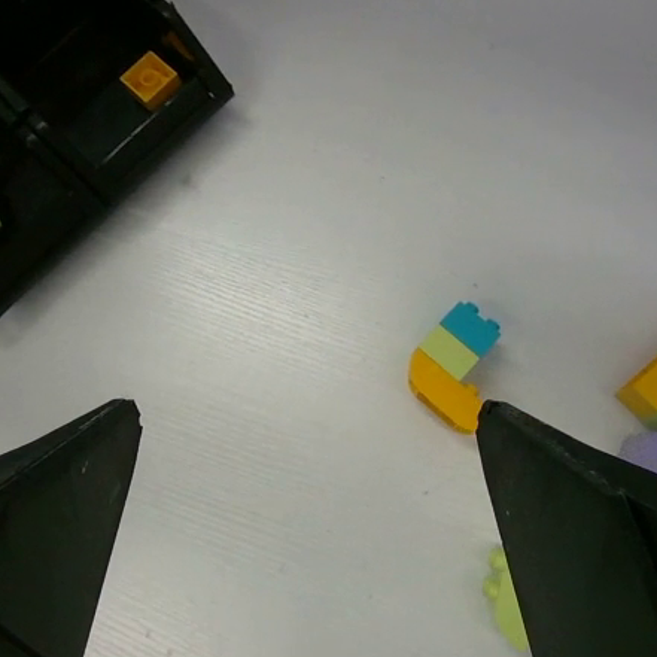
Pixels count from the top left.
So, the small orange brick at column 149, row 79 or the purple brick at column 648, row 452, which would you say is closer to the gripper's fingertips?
the purple brick
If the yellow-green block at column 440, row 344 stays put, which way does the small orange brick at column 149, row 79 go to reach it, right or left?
right
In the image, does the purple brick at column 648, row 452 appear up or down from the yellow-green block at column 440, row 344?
down
